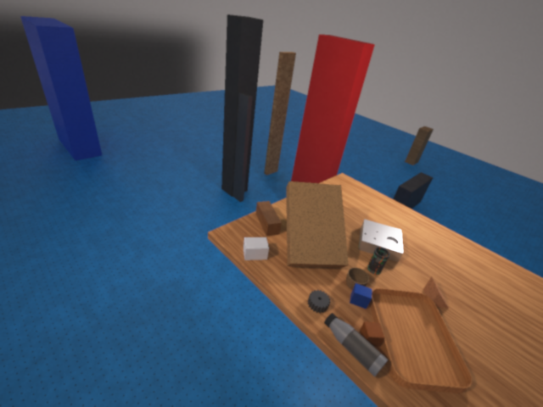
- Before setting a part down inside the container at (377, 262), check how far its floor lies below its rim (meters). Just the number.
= 0.07
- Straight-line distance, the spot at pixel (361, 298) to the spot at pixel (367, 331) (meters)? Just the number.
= 0.09
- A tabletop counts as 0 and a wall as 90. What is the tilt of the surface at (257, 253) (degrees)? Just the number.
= 90
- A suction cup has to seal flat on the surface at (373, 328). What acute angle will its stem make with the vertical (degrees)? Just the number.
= 0
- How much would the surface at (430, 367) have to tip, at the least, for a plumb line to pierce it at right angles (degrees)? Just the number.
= 0
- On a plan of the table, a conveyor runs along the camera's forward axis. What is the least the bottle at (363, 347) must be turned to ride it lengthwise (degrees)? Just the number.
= 46
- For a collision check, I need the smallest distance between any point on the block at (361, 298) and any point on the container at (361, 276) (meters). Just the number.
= 0.01
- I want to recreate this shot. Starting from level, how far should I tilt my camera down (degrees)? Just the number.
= 34
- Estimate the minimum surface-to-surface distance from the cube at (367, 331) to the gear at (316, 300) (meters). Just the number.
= 0.08
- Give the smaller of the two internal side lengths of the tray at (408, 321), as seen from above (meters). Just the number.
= 0.16
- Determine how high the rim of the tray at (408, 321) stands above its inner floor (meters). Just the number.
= 0.02
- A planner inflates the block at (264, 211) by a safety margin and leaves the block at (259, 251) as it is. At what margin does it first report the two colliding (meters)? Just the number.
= 0.05
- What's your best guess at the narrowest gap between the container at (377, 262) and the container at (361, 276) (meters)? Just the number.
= 0.05
